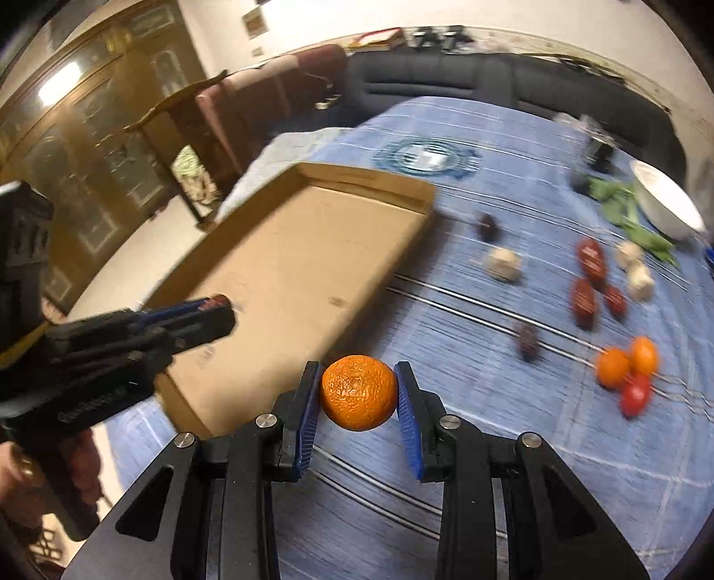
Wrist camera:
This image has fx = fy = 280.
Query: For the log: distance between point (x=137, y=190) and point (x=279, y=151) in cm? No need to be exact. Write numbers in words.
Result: two hundred fifty centimetres
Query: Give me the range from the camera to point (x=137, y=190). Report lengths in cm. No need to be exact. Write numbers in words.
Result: two hundred fourteen centimetres
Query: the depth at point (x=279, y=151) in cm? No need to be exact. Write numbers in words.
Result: eighty-nine centimetres
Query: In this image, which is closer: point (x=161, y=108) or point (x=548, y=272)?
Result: point (x=548, y=272)
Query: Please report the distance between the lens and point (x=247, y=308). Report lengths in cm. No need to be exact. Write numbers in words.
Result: twenty-four centimetres
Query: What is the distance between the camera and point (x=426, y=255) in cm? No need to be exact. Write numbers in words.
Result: twenty-four centimetres
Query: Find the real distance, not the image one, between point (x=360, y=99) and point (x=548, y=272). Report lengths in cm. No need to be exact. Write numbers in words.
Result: one hundred forty-nine centimetres
